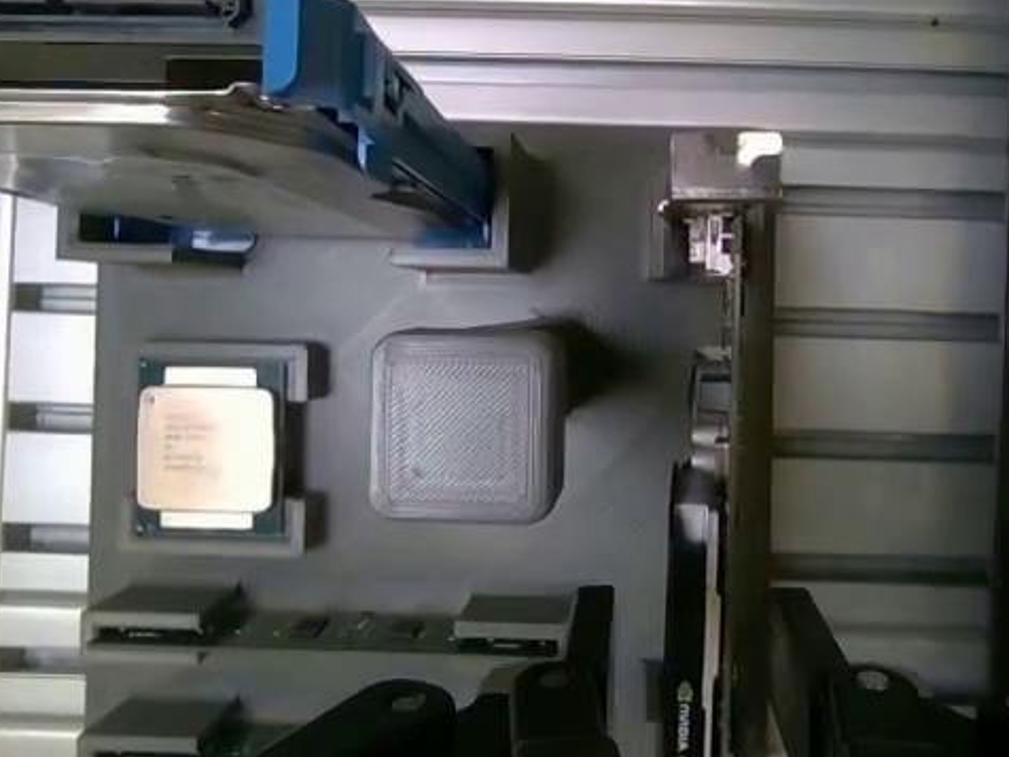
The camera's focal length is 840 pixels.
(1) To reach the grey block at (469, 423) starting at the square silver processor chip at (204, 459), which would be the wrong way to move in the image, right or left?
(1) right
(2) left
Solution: 2
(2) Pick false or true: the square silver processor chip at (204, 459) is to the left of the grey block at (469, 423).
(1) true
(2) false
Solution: 1
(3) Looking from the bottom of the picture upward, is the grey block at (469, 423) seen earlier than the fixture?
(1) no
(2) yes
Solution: 2
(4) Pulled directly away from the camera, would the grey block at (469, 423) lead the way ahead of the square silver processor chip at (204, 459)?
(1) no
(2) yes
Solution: 1
